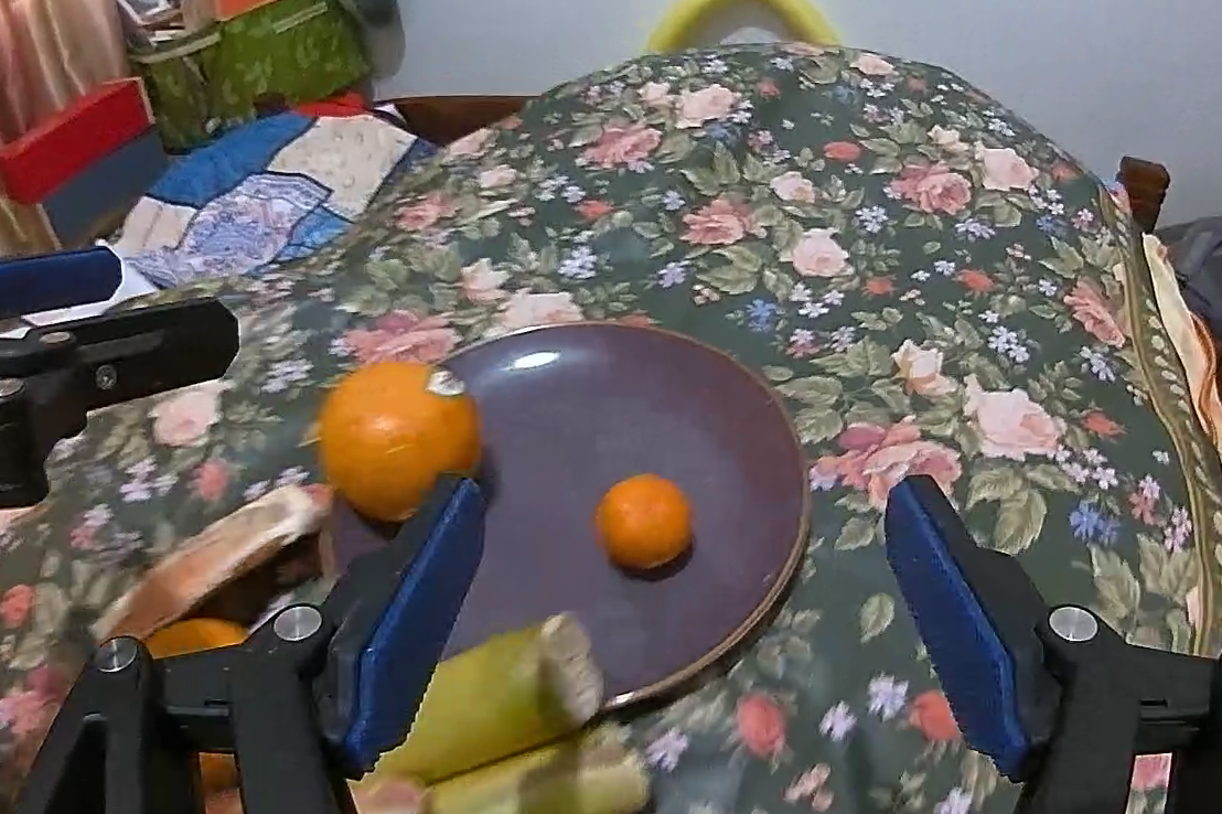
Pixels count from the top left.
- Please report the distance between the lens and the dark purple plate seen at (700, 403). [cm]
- Somewhere near 30.0 centimetres.
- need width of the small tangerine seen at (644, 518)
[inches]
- I'd estimate 1.4 inches.
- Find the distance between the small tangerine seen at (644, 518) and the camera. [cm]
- It's about 23.3 centimetres away.
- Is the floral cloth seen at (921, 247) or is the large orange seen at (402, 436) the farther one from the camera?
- The floral cloth is the more distant one.
